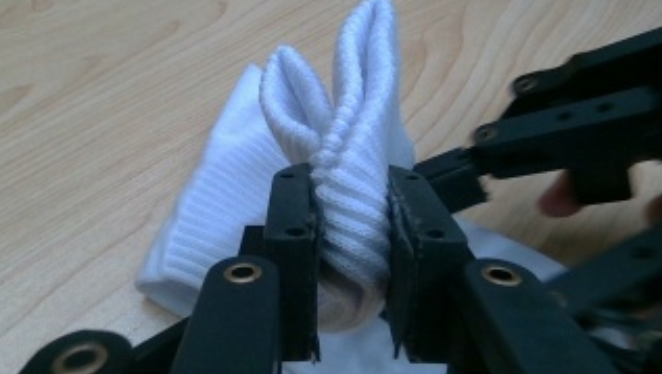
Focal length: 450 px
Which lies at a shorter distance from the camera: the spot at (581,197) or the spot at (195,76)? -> The spot at (581,197)
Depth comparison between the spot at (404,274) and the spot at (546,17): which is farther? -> The spot at (546,17)
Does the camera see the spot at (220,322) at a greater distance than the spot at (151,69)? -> No
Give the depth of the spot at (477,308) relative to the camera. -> 6.6 cm
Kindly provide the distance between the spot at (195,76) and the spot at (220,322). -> 18.1 cm
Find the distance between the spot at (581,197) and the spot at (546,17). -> 19.6 cm
